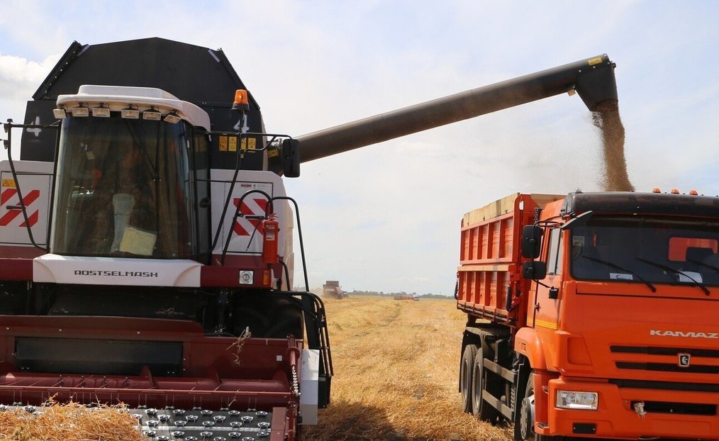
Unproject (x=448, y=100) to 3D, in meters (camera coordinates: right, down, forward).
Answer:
(1.34, -1.80, 12.80)

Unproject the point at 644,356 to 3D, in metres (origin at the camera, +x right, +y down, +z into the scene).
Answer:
(2.43, 1.16, 7.15)

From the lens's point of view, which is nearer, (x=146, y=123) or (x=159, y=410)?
(x=159, y=410)

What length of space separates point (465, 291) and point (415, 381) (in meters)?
2.83

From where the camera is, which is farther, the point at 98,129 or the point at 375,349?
the point at 375,349

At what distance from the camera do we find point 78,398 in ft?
21.5

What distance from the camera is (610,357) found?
7.16 m

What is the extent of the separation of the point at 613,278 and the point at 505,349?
257 cm

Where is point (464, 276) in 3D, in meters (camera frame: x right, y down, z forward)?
(1.57, 0.85, 12.69)

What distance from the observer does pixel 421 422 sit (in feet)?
33.0

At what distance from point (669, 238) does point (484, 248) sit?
11.8 ft

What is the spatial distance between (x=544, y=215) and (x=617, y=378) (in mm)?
2059

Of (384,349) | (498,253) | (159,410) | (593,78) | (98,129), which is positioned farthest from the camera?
(384,349)

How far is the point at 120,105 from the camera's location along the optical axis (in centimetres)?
781

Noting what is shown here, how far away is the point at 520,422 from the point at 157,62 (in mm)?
5729

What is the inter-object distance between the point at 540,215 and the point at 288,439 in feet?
12.7

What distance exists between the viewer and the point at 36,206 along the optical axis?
28.1 feet

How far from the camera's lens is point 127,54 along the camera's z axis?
10026 mm

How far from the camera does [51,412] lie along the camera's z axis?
6.00 metres

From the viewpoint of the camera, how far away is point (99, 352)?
7.36 m

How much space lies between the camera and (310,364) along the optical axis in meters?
7.31

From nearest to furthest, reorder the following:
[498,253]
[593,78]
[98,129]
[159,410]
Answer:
[159,410] < [98,129] < [498,253] < [593,78]

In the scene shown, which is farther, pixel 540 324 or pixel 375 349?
pixel 375 349
